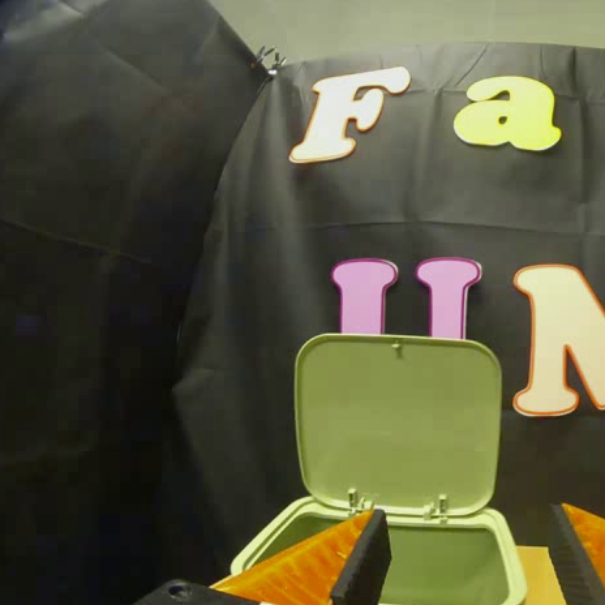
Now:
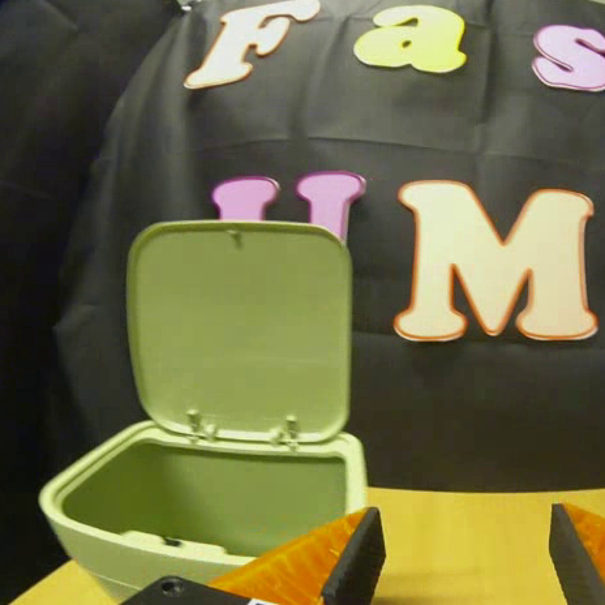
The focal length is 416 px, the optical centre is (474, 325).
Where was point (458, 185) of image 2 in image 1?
[568, 269]
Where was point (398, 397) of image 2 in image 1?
[515, 465]
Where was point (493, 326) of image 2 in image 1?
[603, 401]
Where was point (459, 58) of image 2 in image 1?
[555, 133]
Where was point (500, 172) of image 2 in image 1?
[604, 252]
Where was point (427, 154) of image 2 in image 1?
[535, 236]
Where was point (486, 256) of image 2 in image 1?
[597, 336]
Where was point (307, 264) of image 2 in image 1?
[460, 371]
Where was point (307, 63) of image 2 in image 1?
[408, 140]
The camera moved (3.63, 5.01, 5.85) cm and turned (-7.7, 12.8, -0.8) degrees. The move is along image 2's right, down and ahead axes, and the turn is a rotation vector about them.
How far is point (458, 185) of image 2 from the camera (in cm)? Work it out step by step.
Same point in image 1: (568, 269)
Lens distortion: too large to triangulate
Depth ~ 66.8 cm
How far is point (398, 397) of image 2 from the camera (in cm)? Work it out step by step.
Same point in image 1: (515, 465)
Lens distortion: too large to triangulate
Depth ~ 68.7 cm
